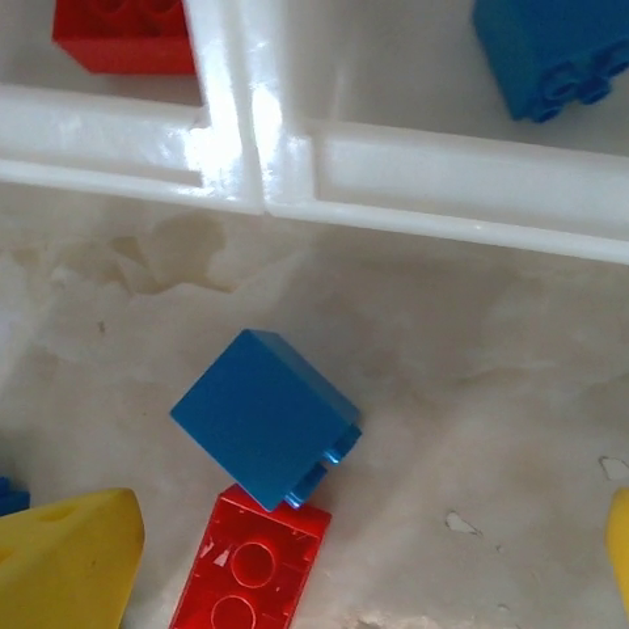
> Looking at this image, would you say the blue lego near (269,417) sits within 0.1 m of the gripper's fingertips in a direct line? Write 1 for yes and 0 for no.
1
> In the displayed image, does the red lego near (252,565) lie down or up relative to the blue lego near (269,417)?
down
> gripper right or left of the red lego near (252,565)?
right
